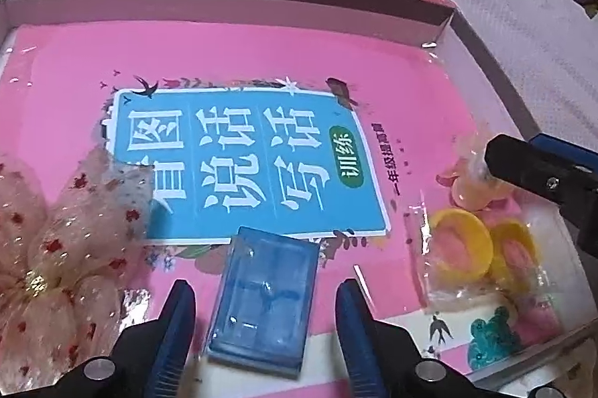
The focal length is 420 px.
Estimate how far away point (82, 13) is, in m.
0.210
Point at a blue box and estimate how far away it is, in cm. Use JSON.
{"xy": [257, 329], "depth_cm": 12.0}
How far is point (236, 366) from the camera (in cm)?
13.5
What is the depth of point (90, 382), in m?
0.071
